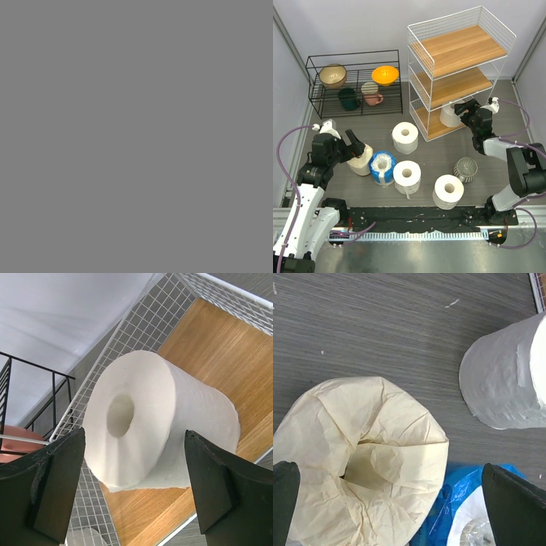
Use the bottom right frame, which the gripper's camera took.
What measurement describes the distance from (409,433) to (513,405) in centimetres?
14.4

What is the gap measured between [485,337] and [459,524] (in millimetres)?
205

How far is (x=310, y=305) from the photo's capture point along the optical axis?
0.286 metres

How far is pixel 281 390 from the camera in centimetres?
26.9

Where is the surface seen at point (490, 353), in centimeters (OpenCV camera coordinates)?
(7.7, -5.3, 31.2)

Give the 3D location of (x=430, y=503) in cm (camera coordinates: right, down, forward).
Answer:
(1.3, 6.0, 20.2)

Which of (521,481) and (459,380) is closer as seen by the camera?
(521,481)

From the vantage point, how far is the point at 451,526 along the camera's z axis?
207mm

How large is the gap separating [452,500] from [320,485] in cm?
9.1

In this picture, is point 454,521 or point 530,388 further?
point 530,388

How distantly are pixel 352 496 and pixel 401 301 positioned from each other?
0.712 ft

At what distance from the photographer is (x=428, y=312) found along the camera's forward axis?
13.53 inches

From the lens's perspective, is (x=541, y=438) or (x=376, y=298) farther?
(x=541, y=438)

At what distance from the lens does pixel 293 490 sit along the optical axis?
0.134 m

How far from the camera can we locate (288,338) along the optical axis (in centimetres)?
27.5

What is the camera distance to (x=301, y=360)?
27.9 cm

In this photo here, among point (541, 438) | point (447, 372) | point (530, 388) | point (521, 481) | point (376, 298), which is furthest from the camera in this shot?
point (541, 438)

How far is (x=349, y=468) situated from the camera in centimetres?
20.2

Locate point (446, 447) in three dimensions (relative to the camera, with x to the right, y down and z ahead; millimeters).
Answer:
(23, 25, 205)

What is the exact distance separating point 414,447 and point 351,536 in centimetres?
6.2

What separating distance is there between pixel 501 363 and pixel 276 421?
204 millimetres

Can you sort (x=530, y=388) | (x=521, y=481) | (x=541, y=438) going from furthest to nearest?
1. (x=541, y=438)
2. (x=530, y=388)
3. (x=521, y=481)

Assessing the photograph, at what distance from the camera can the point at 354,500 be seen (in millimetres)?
180
